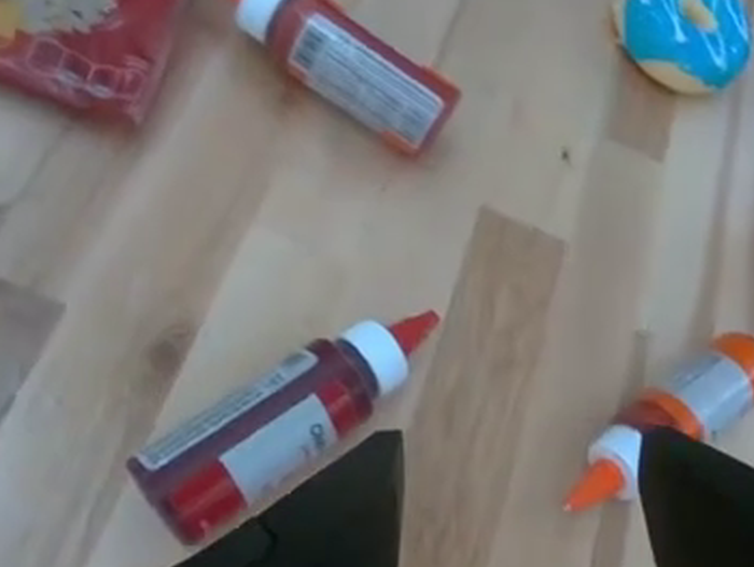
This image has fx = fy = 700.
> If the small orange-capped bottle @ (681, 406) were nudged slightly to the right from the camera's view, would the small orange-capped bottle @ (681, 406) and the red sauce bottle @ (281, 430) end up further apart or closer together?
further apart
> Of the two ends of the x-interval covering the red sauce bottle @ (281, 430) and the small orange-capped bottle @ (681, 406), which, left or right, is set by the red sauce bottle @ (281, 430)?
left
